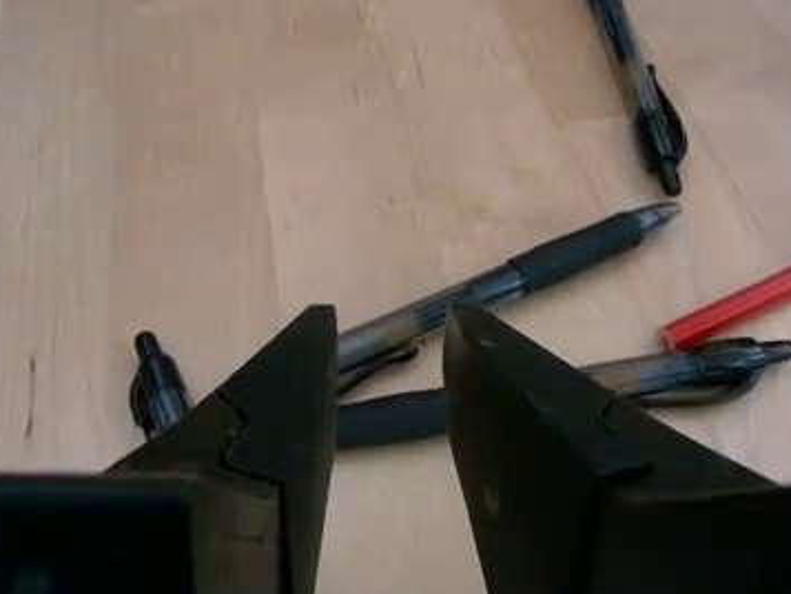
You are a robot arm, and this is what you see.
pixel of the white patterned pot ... No white patterned pot visible.
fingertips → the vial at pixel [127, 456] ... Can't see any vial.
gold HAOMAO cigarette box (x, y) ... Not found.
